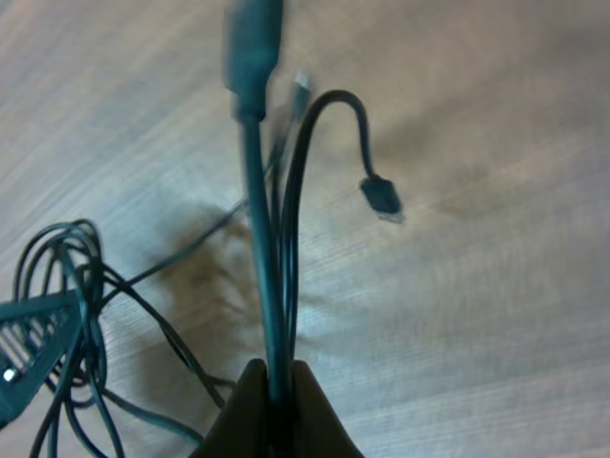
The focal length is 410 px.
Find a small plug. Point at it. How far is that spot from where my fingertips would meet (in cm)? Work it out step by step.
Where the fingertips would meet: at (280, 379), depth ≈ 9.5 cm
Small plug: at (381, 197), depth ≈ 23.0 cm
Ahead = object depth − fingertip depth = 23.0 − 9.5 = 13.5 cm
Right of the fingertips ≈ 5.6 cm
Down from the fingertips ≈ -5.1 cm
Straight-line distance = √(ahead² + right² + down²) = √(13.5² + 5.6² + (-5.1)²) = 15.5 cm
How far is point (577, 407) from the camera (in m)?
0.18
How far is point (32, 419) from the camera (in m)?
0.36
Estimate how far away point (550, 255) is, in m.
0.19
